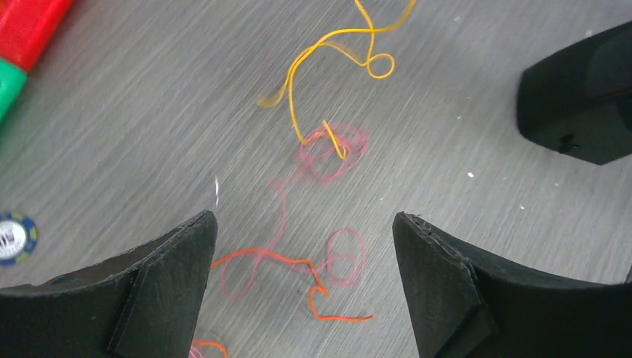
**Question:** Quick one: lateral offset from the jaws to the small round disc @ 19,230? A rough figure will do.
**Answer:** left 9 inches

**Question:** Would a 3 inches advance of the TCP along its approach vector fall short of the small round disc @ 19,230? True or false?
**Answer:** false

